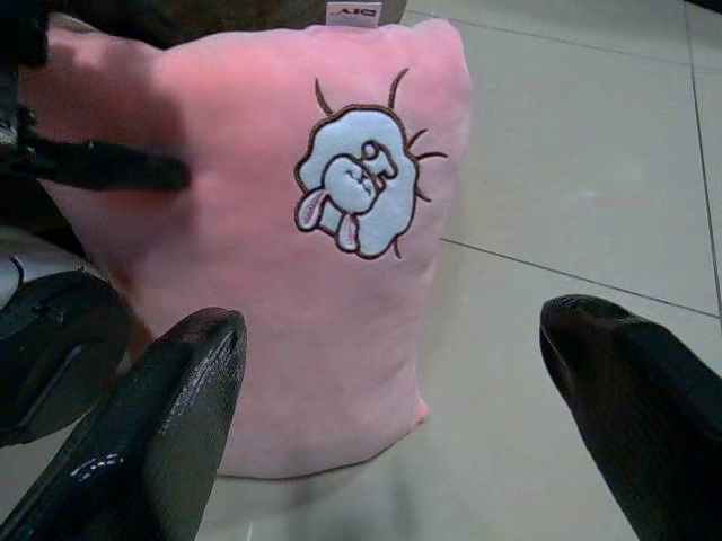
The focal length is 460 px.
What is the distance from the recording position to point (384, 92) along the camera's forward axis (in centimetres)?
22.5

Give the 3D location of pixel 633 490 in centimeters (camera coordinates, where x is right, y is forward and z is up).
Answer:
(4.4, 7.4, -3.6)

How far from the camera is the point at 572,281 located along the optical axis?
1.840 feet

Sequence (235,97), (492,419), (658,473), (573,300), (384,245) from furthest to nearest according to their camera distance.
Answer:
(492,419)
(384,245)
(235,97)
(573,300)
(658,473)

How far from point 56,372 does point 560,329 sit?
0.234m

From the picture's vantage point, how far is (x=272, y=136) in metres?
0.218

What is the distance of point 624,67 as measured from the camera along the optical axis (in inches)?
32.50

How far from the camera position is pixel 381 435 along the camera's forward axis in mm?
406

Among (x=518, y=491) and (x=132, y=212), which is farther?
(x=518, y=491)

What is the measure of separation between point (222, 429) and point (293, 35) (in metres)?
0.197

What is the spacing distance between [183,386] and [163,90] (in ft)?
0.597

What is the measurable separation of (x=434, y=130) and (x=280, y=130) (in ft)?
0.272

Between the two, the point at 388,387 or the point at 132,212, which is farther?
the point at 388,387

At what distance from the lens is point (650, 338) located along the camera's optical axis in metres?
0.072

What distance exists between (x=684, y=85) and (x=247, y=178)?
89.4cm

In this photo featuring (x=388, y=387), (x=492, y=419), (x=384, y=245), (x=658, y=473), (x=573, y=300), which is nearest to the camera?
(x=658, y=473)

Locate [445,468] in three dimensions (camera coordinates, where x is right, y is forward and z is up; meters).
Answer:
(0.082, 0.433, -0.190)

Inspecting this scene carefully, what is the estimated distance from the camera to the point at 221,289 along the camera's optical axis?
262mm

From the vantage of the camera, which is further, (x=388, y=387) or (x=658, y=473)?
(x=388, y=387)

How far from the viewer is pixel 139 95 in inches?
8.21

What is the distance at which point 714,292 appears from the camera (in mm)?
556

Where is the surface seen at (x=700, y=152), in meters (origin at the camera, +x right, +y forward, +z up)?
(0.530, 0.703, 0.181)

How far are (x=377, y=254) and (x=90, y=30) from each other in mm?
182
